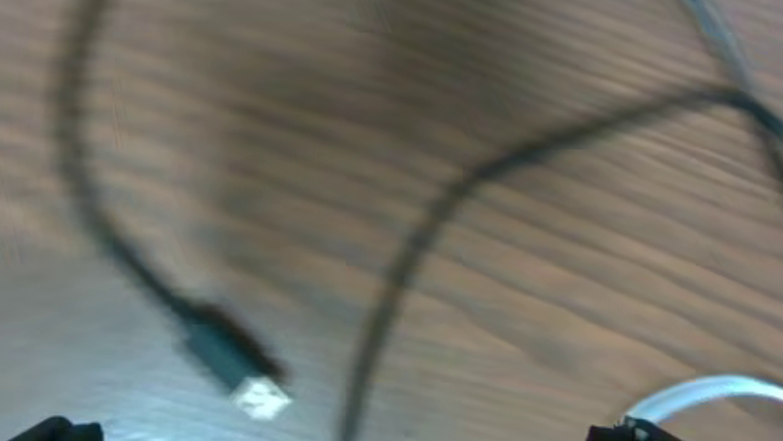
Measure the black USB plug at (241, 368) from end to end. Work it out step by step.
True size ≈ 4.7 cm
Endpoints: (191, 310), (280, 412)
Size in pixels = √((280 - 191)² + (412 - 310)²) = 135 px
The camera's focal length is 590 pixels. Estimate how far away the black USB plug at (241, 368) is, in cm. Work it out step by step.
Distance = focal length · true size / size in pixels = 590 · 4.7 / 135 = 20.5 cm
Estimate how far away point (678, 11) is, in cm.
22.8
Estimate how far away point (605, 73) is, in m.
0.22
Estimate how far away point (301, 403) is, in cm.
20.7
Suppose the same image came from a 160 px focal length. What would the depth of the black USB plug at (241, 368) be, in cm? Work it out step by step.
Distance = focal length · true size / size in pixels = 160 · 4.7 / 135 = 5.6 cm
